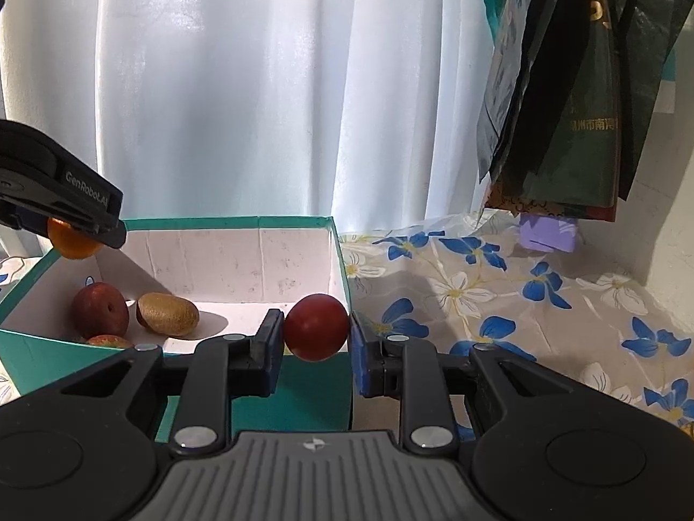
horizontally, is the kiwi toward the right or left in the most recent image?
left
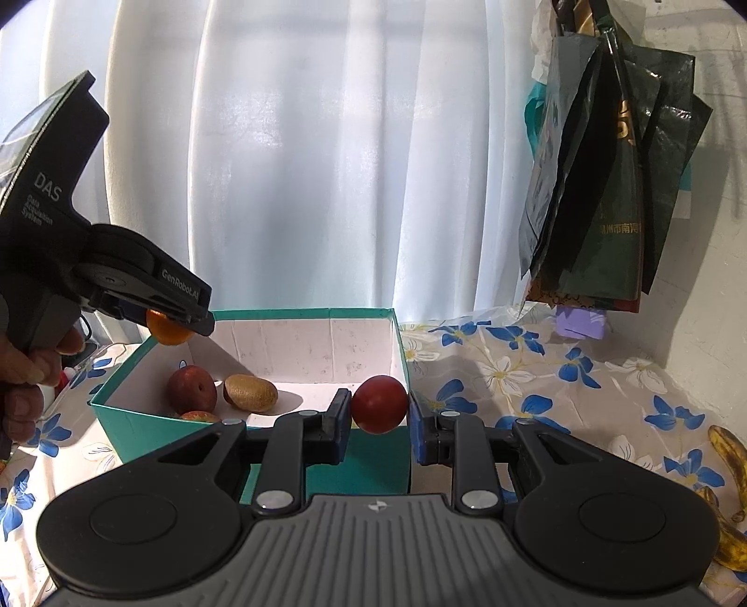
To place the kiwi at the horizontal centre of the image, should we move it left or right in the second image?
right
